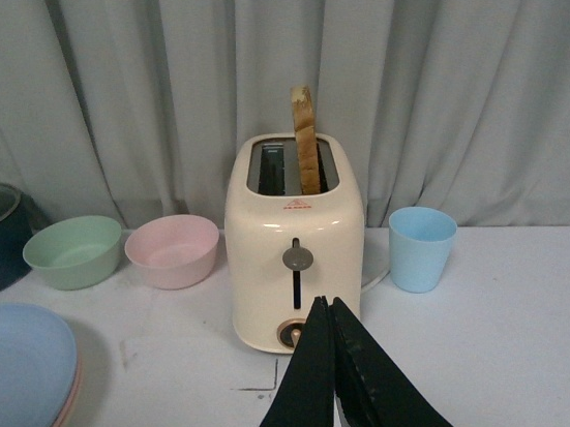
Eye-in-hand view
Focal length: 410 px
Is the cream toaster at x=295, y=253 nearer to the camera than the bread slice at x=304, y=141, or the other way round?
the cream toaster
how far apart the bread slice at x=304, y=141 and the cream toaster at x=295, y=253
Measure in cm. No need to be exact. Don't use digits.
twelve centimetres
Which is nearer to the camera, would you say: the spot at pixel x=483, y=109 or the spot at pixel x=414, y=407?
the spot at pixel x=414, y=407
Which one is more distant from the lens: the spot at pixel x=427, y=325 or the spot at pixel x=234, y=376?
the spot at pixel x=427, y=325
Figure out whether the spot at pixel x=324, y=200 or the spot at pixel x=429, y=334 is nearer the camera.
the spot at pixel x=324, y=200
